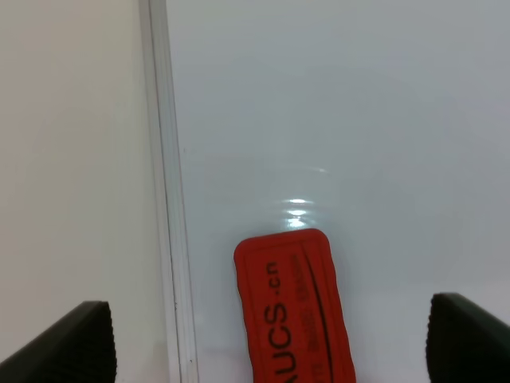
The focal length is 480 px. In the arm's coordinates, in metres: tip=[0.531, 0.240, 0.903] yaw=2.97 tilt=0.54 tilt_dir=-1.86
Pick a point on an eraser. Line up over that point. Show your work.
Eraser: at (295, 310)
Going straight down, the gripper lands at: (247, 284)
Gap right in the image ≈ 0.027 m
Gap up in the image ≈ -0.014 m
Image right, in the arm's axes = (cos(yaw), sin(yaw)) = (cos(2.97), sin(2.97)) = (-0.985, 0.171)
Image up, in the arm's axes = (-sin(yaw), cos(yaw)) = (-0.171, -0.985)
Move = gap right × image right + gap up × image up = 0.027 × (-0.985, 0.171) + (-0.014) × (-0.171, -0.985) = (-0.024, 0.018) m
New position = tip + move = (0.531, 0.240) + (-0.024, 0.018) = (0.507, 0.258) m
Distance to move = √((-0.024)² + 0.018²) = 0.030 m
Lined up already (within 0.02 m)? 0.030 ≥ 0.02, so no
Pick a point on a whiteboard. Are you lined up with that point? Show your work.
Whiteboard: at (334, 119)
Going straight down, the gripper lands at: (247, 284)
Gap right in the image ≈ 0.057 m
Gap up in the image ≈ 0.100 m
Image right, in the arm's axes = (cos(yaw), sin(yaw)) = (cos(2.97), sin(2.97)) = (-0.985, 0.171)
Image up, in the arm's axes = (-sin(yaw), cos(yaw)) = (-0.171, -0.985)
Move = gap right × image right + gap up × image up = 0.057 × (-0.985, 0.171) + 0.100 × (-0.171, -0.985) = (-0.073, -0.089) m
New position = tip + move = (0.531, 0.240) + (-0.073, -0.089) = (0.458, 0.151) m
Distance to move = √((-0.073)² + (-0.089)²) = 0.115 m
Lined up (within 0.02 m)? 0.115 ≥ 0.02, so no
